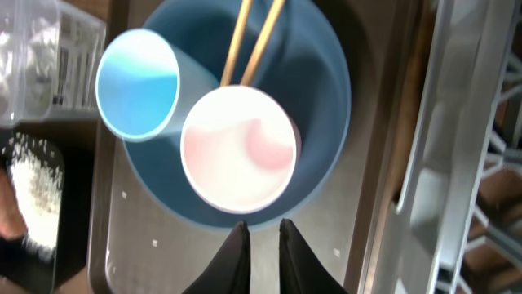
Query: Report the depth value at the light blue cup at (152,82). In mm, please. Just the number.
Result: 220
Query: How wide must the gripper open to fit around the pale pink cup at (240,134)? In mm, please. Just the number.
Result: 78
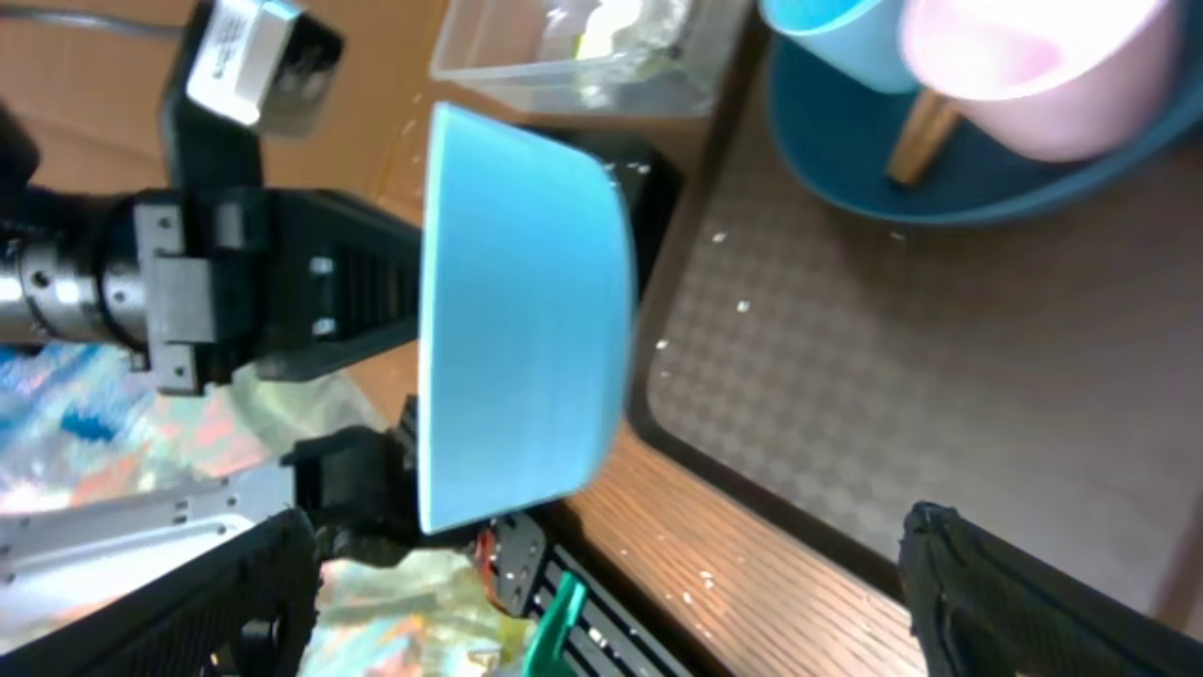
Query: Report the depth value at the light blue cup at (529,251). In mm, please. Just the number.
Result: 136
